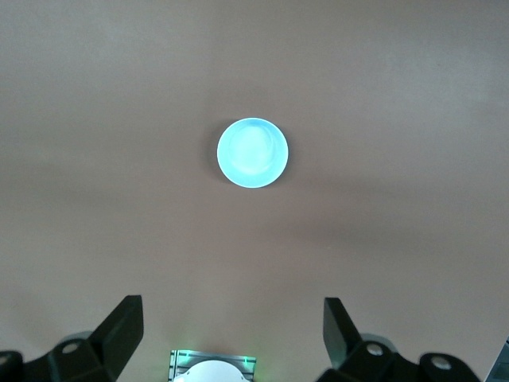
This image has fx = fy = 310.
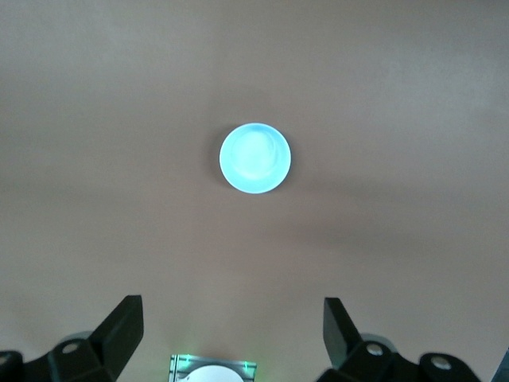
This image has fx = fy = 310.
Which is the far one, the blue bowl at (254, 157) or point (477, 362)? Point (477, 362)
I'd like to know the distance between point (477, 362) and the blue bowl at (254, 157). 28.1 inches
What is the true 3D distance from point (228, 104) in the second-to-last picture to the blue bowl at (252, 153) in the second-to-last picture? 3.7 inches
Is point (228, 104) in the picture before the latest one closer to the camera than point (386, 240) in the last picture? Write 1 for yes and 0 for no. 1
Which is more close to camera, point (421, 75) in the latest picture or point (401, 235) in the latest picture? Point (421, 75) in the latest picture
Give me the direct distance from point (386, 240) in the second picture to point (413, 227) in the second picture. 2.3 inches
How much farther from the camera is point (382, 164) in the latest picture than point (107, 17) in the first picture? 3.3 inches
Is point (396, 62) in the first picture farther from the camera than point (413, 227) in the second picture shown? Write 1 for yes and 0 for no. 0
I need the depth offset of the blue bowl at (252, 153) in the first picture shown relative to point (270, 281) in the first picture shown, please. -3.3 inches
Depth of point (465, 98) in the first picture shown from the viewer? 21.5 inches
